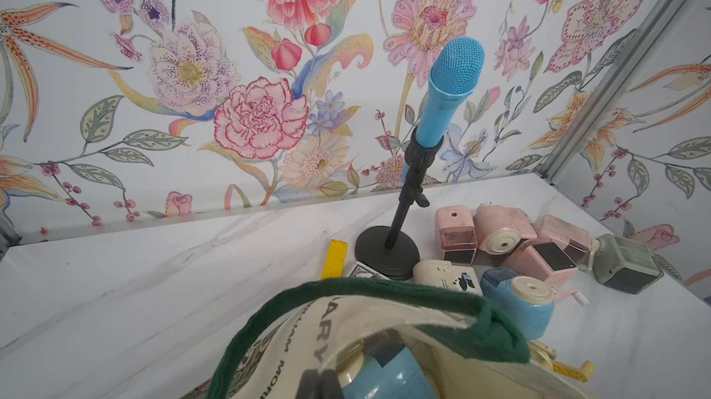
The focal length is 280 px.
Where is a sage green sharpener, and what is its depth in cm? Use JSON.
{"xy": [627, 270], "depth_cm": 43.8}
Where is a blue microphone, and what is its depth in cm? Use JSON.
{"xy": [454, 74], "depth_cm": 26.3}
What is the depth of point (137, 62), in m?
0.360
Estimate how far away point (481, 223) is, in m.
0.450
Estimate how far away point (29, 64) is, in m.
0.335
